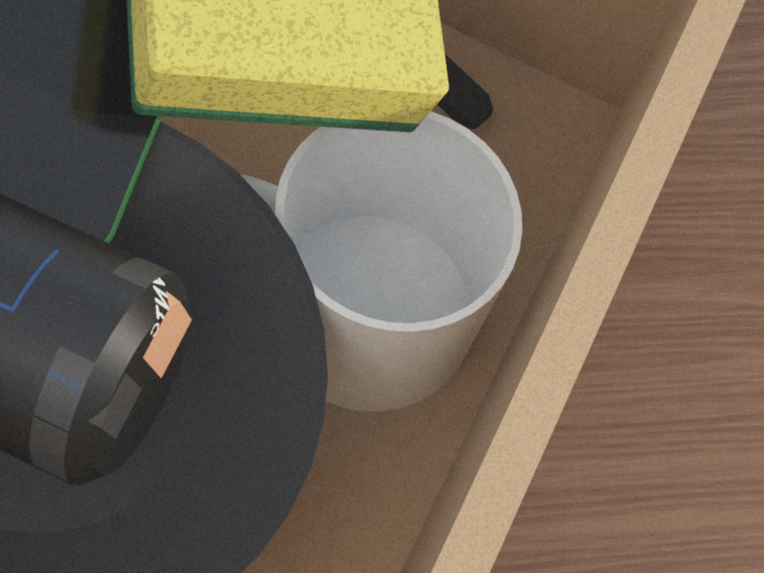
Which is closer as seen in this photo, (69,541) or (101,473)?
(101,473)

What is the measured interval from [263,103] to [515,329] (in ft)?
0.579

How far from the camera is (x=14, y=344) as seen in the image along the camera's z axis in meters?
0.356

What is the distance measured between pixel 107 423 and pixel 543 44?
310 mm

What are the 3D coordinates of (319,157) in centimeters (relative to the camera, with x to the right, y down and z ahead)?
(-2.3, -4.7, 50.2)

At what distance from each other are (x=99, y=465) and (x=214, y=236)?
118mm

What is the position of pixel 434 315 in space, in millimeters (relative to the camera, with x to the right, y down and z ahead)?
(21, 12, 560)

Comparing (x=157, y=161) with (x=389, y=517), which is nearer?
(x=157, y=161)

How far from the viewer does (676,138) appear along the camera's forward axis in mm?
415

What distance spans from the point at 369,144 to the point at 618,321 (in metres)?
0.141

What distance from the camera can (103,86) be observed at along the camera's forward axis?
0.450 metres

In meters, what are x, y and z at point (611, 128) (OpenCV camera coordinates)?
(0.102, -0.070, 0.610)

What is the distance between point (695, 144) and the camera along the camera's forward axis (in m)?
0.616

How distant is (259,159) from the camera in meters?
0.582

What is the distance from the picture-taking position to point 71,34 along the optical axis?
44.6 cm

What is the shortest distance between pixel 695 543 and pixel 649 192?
0.641 feet

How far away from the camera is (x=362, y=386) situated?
20.37 inches

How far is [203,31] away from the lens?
419 mm

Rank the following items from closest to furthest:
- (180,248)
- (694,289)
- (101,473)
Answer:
(101,473)
(180,248)
(694,289)

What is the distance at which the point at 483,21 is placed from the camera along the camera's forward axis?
1.984 ft

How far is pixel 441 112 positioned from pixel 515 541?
0.190 metres

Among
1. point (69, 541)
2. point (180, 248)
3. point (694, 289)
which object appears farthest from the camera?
point (694, 289)
